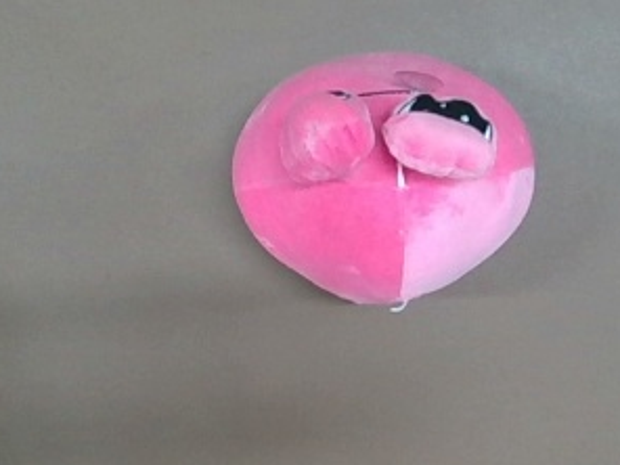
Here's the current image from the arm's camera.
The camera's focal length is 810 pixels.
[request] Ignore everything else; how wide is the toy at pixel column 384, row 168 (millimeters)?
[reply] Best guess: 163 millimeters.
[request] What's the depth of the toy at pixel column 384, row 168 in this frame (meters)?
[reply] 0.427 meters.
